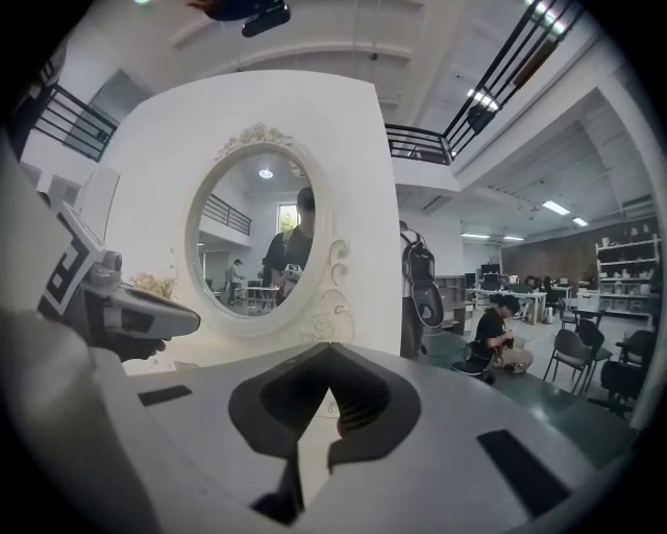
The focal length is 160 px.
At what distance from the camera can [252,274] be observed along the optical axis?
0.43 meters

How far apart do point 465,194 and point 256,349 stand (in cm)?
325.0

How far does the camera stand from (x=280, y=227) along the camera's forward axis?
437 mm

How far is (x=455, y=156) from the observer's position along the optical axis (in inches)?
73.11

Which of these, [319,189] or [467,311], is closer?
[319,189]

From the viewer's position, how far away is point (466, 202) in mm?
2331

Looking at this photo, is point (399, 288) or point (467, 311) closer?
point (399, 288)

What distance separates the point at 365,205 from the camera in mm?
440

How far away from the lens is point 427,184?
6.569ft

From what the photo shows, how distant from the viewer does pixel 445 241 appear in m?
3.11

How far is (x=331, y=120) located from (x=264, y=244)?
19.89 inches

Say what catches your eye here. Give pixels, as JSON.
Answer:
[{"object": "mirror", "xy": [261, 240]}]

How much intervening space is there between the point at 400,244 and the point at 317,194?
0.970 feet

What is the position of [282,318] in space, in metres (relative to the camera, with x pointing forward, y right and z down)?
(0.385, -0.131, 0.141)

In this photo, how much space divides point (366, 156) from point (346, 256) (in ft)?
1.13

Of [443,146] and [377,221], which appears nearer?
[377,221]

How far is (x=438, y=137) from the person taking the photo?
7.197 ft

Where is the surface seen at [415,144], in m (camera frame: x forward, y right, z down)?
(2.241, 1.483, -2.173)
